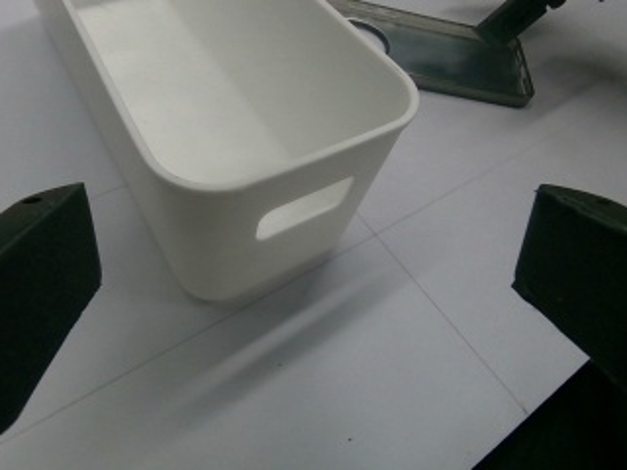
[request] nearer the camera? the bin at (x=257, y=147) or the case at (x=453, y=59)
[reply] the bin
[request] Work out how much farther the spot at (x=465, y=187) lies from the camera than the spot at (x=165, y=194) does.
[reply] 14.3 cm
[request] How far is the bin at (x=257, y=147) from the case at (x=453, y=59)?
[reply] 17.5 cm
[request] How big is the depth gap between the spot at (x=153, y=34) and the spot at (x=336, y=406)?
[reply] 10.9 cm
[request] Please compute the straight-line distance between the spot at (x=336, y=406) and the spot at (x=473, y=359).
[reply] 7.0 cm
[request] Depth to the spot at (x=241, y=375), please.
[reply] 17.8 cm
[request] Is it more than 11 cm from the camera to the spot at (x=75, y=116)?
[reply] yep
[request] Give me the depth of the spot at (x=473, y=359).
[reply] 20.2 cm
